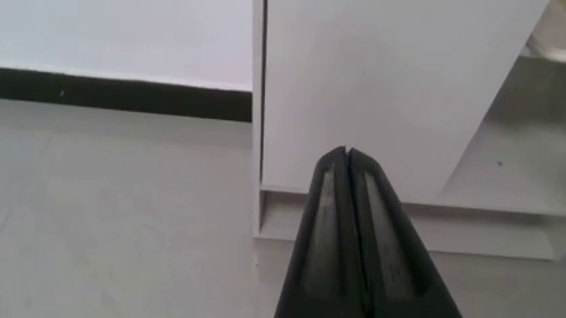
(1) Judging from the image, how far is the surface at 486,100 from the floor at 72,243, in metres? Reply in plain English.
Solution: The real-world distance between the surface at 486,100 and the floor at 72,243 is approximately 0.54 metres.
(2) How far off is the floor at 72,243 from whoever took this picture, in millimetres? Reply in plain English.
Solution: In this image, the depth of the floor at 72,243 is roughly 602 millimetres.
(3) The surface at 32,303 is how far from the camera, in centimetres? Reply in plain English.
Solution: Seen from the camera, the surface at 32,303 lies at a depth of 55 centimetres.
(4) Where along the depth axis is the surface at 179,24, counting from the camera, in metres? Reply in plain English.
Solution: Along the camera's viewing axis, the surface at 179,24 is 0.65 metres out.
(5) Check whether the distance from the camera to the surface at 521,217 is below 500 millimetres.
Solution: No
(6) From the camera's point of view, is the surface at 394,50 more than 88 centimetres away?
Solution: No
